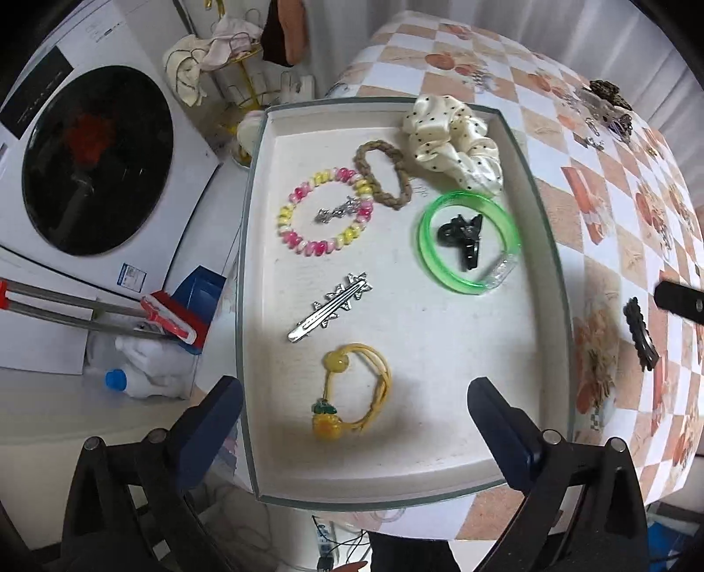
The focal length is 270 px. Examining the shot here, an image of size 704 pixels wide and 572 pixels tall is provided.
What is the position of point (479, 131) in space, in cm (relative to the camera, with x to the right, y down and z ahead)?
(10.0, -13.6, 17.1)

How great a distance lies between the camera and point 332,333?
0.574ft

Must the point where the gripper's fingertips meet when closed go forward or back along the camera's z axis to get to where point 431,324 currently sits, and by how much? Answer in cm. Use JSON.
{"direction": "forward", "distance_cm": 4.4}

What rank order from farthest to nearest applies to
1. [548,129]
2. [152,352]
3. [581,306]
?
[152,352]
[548,129]
[581,306]

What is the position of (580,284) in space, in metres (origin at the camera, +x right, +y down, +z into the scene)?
(0.200, -0.014, 0.180)

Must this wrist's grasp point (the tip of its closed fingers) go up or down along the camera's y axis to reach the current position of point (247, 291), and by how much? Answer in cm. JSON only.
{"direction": "up", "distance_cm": 4.0}

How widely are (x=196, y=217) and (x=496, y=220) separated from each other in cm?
99.1

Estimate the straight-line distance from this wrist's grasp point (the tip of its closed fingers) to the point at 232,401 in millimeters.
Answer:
61

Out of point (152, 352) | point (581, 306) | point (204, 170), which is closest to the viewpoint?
point (581, 306)

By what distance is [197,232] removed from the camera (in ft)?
2.746

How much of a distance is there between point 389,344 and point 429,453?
0.081 metres

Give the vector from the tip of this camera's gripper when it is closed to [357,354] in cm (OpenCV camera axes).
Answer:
(0.2, 0.0, 4.2)

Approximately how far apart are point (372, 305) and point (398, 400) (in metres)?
0.065

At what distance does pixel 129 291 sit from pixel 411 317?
2.751ft

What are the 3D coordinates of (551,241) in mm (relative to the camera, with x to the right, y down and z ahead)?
(141, -42, 154)

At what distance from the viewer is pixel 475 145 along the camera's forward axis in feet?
0.576

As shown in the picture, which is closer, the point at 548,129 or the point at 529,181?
the point at 529,181

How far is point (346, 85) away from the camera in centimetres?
23.6

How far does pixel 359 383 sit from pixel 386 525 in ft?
0.382

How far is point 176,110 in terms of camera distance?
0.533m

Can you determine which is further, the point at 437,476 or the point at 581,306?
the point at 581,306

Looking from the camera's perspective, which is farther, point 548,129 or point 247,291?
point 548,129

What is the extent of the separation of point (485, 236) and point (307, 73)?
0.932 m

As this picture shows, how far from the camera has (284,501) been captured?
127mm

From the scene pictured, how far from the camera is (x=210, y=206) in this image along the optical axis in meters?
0.858

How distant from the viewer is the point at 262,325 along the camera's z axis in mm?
177

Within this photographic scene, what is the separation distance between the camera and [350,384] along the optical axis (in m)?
0.168
